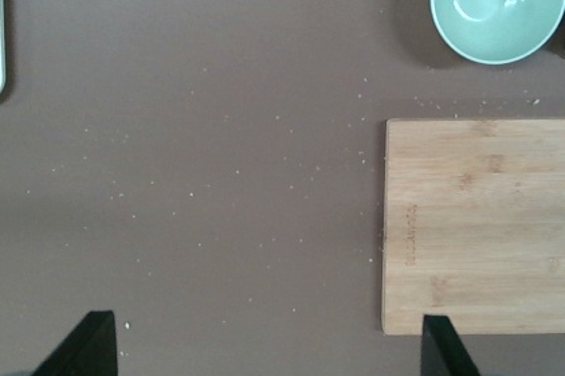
| fingertip-to-cutting board near (x=497, y=203) distance (centimeters) | 41.9 |
